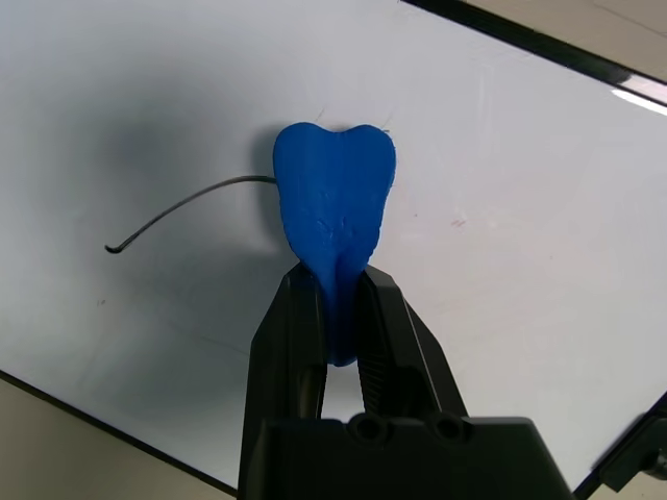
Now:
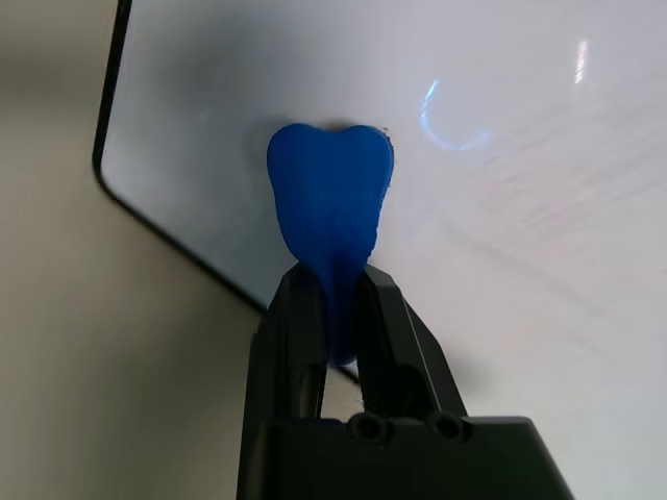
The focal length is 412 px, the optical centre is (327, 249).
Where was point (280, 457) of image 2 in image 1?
on the gripper
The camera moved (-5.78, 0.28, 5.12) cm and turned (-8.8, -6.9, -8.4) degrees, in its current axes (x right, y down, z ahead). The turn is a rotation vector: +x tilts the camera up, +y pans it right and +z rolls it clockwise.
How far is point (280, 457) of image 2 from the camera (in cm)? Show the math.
Same point in image 1: it moves with the camera, so can't triangulate
Estimated depth ≈ 6.1 cm
